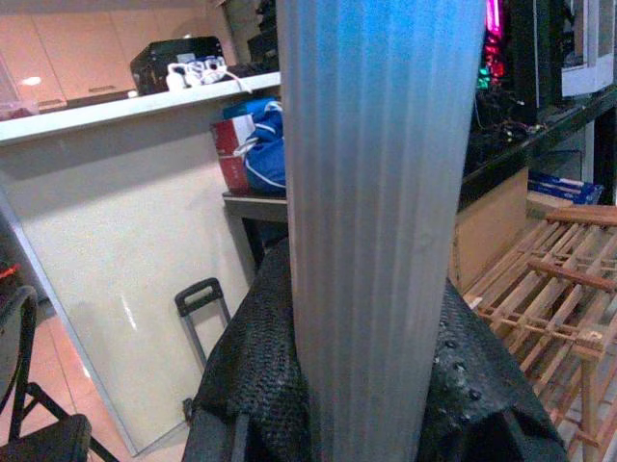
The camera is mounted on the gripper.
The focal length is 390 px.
Q: How far is the dark handle located at <185, 308> from me, looking through this camera? A rough figure will do.
A: roughly 117 cm
Q: Measured side to side, is the dark handle located at <185, 308> larger than 4.8 cm? Reply YES or NO.
A: YES
Q: Please, the length of the dark handle located at <185, 308>? A rough figure will do.
A: roughly 14 cm
